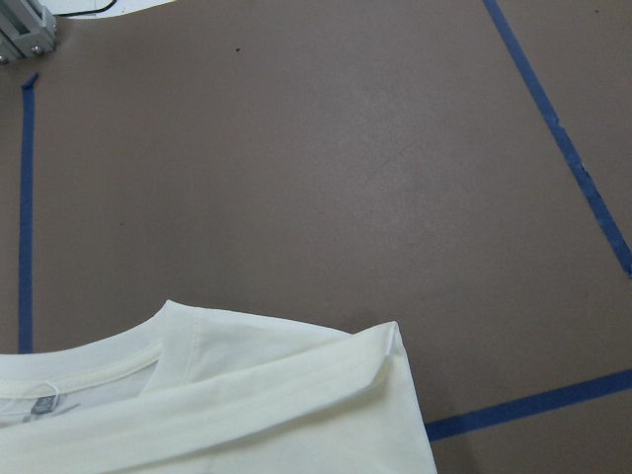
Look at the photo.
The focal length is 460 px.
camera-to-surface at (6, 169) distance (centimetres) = 36.8
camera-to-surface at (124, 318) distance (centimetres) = 31.2
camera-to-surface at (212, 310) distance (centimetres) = 30.4
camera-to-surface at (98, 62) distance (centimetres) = 40.1
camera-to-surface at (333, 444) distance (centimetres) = 26.7
